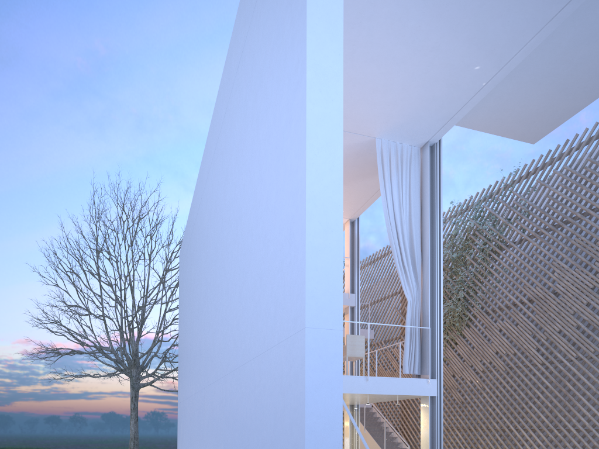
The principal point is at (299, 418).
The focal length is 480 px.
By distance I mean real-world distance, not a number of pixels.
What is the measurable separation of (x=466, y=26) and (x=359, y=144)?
1.53m

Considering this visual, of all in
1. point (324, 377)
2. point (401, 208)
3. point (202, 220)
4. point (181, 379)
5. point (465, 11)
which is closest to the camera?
point (324, 377)

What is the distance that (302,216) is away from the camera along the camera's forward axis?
7.62ft

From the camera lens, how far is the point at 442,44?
139 inches

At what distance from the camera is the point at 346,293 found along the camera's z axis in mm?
6436

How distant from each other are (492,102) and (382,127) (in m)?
1.04

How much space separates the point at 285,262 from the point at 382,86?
2471 mm

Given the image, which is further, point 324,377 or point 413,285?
point 413,285

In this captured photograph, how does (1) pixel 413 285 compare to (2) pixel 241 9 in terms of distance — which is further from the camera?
(1) pixel 413 285

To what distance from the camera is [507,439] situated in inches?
237

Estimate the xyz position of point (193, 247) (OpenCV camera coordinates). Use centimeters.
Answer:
(-156, -251, 706)

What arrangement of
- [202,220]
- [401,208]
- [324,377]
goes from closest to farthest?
[324,377], [401,208], [202,220]

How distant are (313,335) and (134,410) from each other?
1360cm

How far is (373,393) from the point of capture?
176 inches

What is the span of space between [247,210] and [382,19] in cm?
157

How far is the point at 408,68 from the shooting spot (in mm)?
3775

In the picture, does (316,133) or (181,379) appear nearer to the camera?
(316,133)

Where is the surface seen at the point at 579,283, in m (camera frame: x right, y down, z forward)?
(3.01, -1.44, 5.18)

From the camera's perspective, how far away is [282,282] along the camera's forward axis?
2632mm

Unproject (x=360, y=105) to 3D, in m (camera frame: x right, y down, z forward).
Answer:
(0.53, -2.73, 4.21)

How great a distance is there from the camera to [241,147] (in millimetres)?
3764

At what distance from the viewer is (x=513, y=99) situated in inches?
175

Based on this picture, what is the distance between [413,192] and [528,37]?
1.50 m
